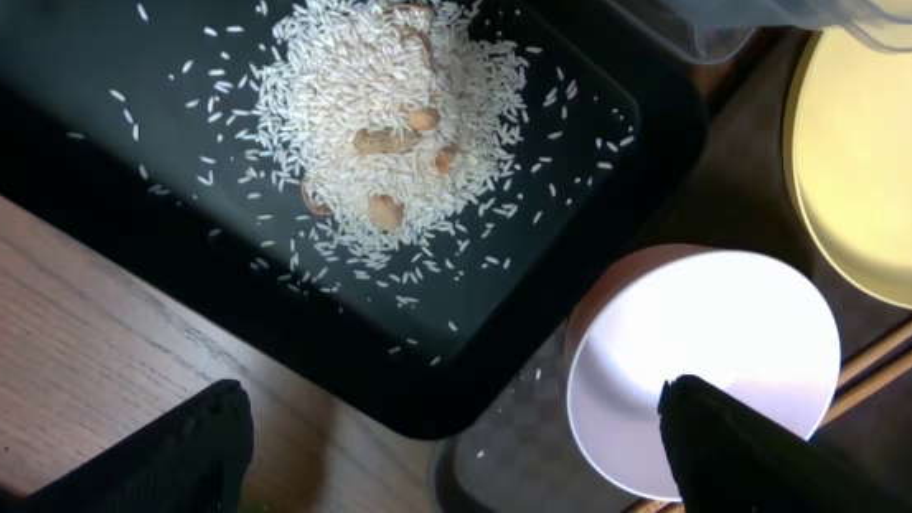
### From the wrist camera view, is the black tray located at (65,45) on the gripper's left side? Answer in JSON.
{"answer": true}

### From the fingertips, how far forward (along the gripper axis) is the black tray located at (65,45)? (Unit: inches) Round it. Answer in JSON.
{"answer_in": 6}

